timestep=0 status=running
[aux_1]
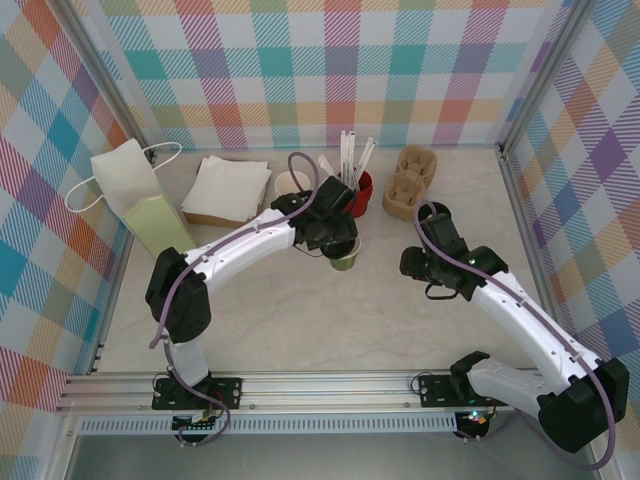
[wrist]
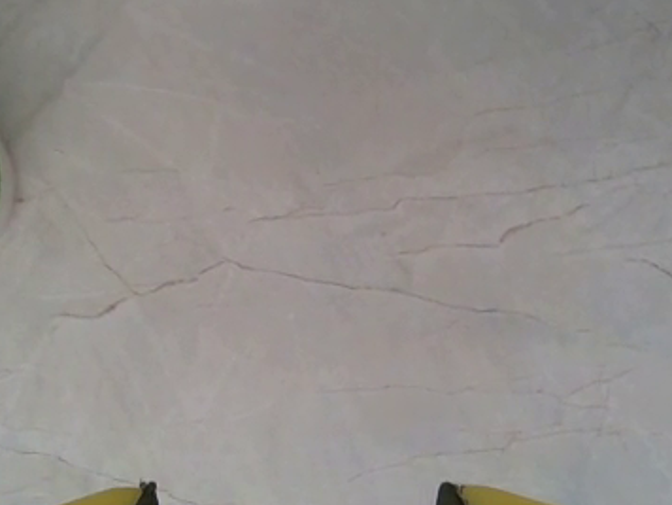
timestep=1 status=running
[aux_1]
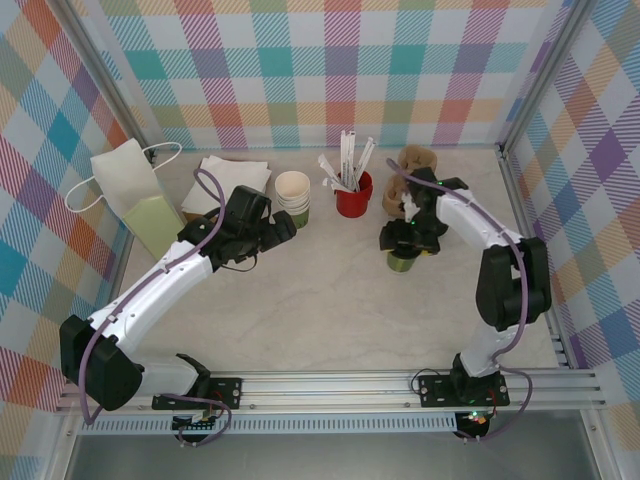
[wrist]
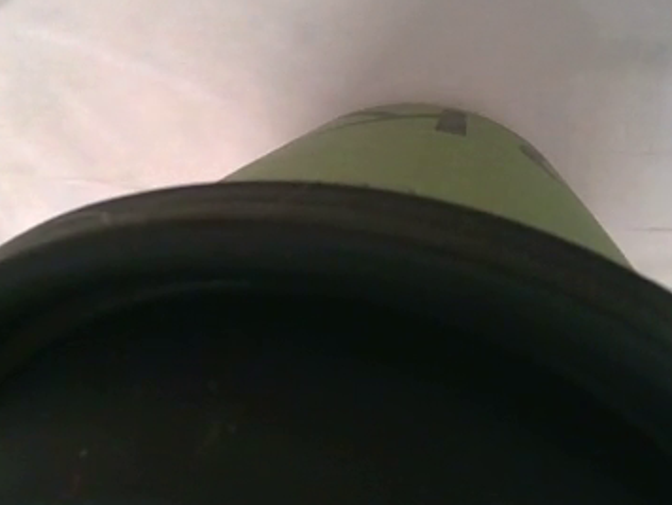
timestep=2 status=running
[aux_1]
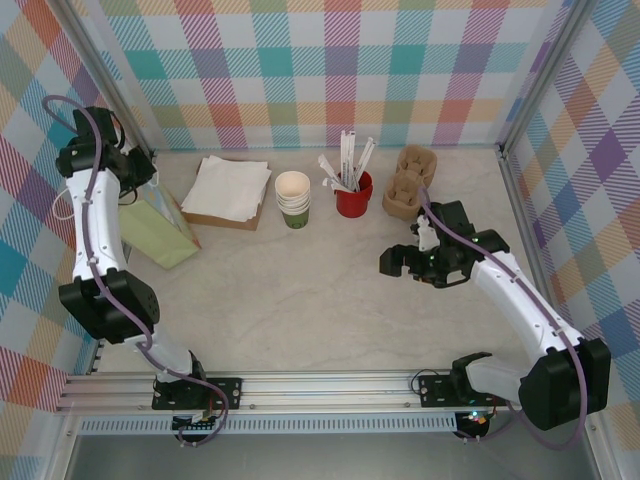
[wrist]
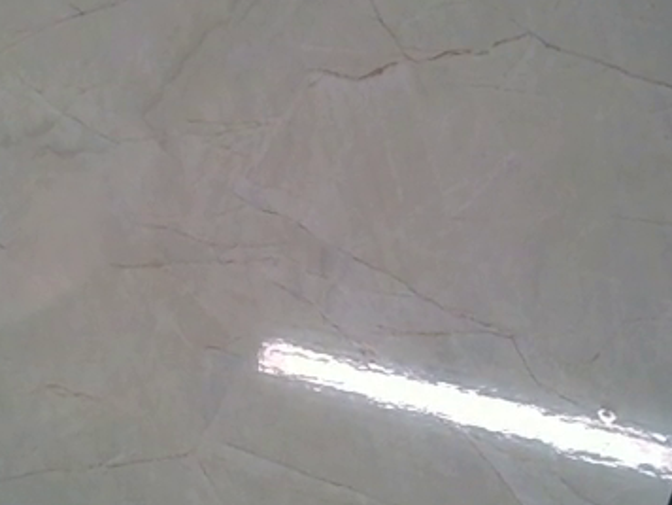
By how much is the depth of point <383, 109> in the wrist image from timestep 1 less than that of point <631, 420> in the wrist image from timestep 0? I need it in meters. 0.080
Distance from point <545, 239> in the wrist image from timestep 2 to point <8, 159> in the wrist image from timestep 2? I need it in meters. 0.226
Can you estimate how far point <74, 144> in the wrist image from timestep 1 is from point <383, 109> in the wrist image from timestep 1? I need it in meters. 0.073
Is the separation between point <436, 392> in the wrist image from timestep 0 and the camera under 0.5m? yes
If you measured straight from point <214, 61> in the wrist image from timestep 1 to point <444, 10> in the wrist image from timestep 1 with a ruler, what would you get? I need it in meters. 0.048
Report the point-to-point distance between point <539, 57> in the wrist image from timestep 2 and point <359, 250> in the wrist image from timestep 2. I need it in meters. 0.080
